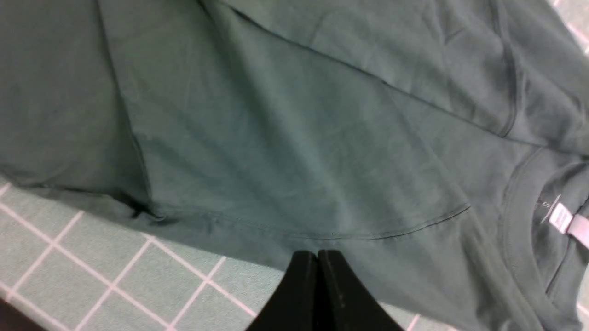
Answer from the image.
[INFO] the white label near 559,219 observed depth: 35.0cm
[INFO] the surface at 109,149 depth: 29.2cm
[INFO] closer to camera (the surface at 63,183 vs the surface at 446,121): the surface at 63,183
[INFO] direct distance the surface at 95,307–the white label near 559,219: 36.4cm
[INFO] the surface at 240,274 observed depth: 30.3cm
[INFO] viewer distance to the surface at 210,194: 30.1cm
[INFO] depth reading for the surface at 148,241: 29.4cm
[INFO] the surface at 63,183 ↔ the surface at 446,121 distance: 29.1cm
